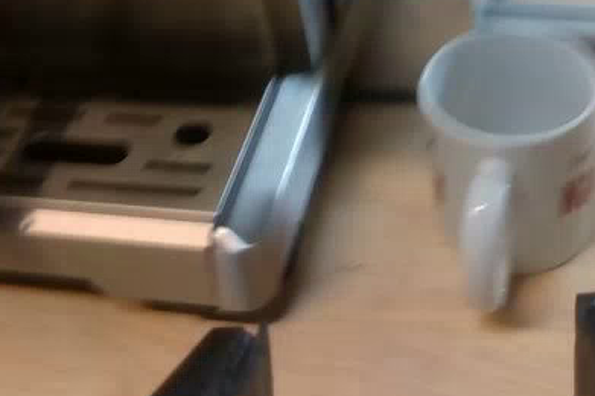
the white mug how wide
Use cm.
~6.8 cm
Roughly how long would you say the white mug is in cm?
~12.5 cm
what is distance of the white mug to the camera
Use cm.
~43.7 cm
